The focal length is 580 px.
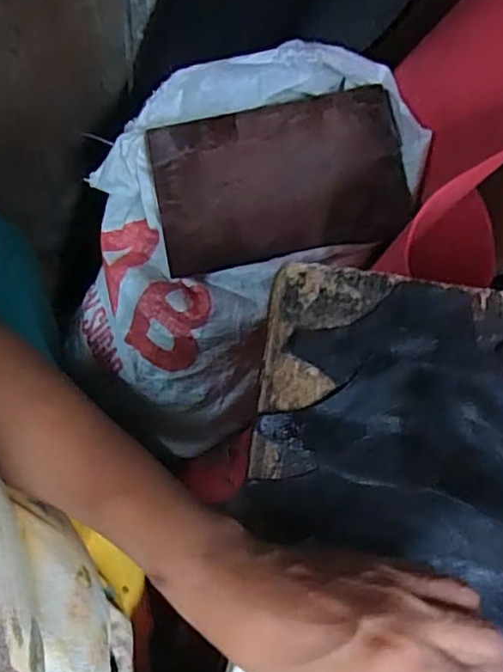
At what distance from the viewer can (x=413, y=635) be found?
21.5cm

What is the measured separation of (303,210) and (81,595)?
0.556 m

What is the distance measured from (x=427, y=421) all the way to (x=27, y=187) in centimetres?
89.5

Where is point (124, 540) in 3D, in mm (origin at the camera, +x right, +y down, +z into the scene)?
(-62, 99, 256)

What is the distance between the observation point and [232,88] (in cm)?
77.0

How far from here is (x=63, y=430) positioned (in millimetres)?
283

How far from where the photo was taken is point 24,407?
0.922 feet

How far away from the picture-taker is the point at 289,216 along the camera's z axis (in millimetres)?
733

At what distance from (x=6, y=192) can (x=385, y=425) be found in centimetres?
88.3

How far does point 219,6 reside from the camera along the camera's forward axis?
33.68 inches

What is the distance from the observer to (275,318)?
14.66 inches

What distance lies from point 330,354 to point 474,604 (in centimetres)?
16.2

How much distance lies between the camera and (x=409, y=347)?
370mm

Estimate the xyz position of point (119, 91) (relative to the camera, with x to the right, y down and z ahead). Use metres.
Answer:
(-0.217, -0.363, 0.955)

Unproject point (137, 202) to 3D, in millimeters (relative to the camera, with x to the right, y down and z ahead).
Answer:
(-156, -162, 774)

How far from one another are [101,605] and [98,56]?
81.8cm

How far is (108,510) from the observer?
260 millimetres

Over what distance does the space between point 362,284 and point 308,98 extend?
1.499 feet
